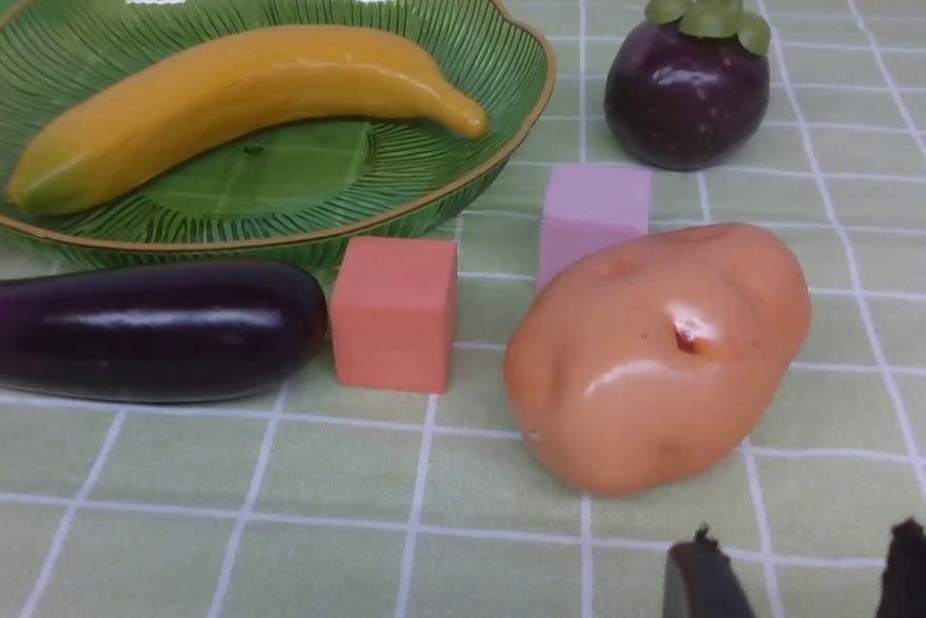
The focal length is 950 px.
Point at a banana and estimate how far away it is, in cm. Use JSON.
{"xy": [260, 79], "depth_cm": 36.3}
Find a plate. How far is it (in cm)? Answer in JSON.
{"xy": [307, 184], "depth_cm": 37.2}
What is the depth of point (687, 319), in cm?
22.9
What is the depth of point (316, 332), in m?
0.273
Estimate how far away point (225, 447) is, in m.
0.281
